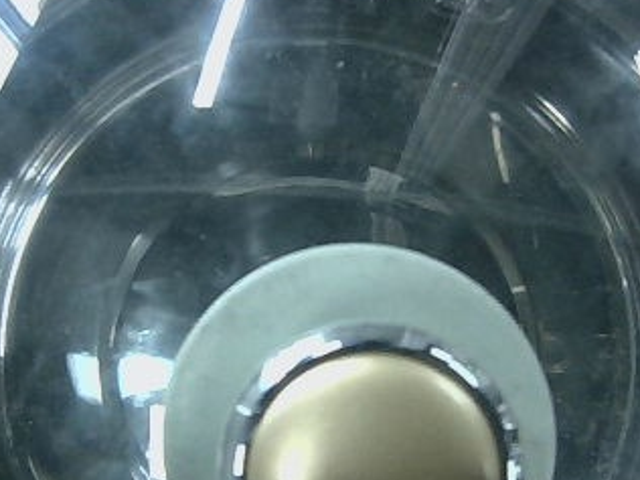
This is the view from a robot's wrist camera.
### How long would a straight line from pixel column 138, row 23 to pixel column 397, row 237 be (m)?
0.069 metres

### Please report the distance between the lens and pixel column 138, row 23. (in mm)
192 millimetres

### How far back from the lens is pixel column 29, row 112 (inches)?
7.6 inches

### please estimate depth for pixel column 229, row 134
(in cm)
19.9 centimetres

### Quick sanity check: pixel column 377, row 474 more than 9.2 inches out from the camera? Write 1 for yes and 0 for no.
0

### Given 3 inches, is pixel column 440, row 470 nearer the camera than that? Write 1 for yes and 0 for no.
0

